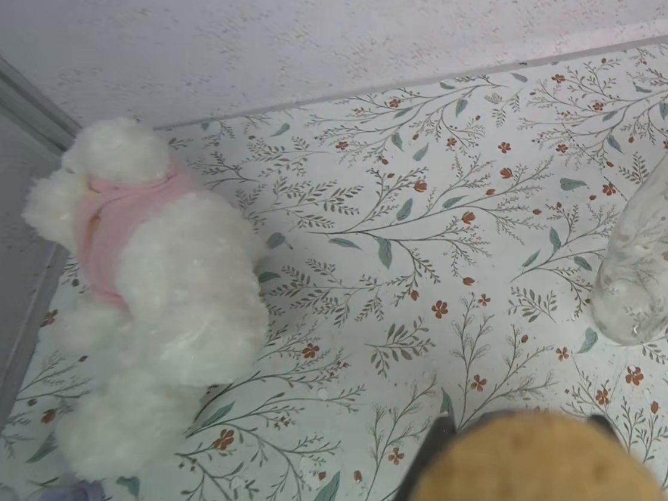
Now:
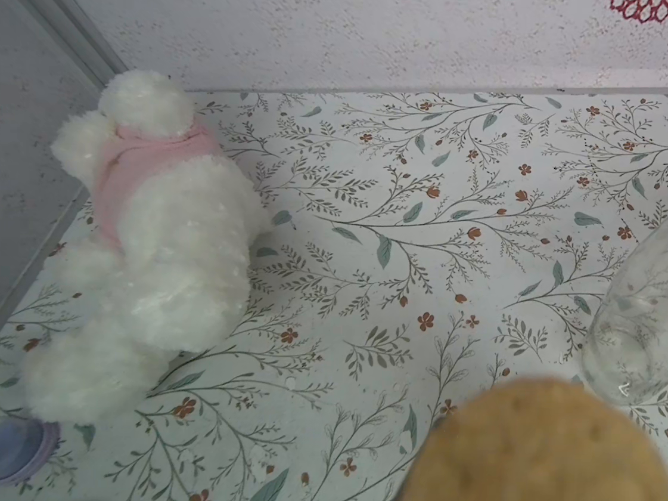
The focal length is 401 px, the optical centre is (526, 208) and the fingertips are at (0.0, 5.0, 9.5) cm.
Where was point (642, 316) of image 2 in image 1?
[639, 262]
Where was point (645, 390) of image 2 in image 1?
[653, 327]
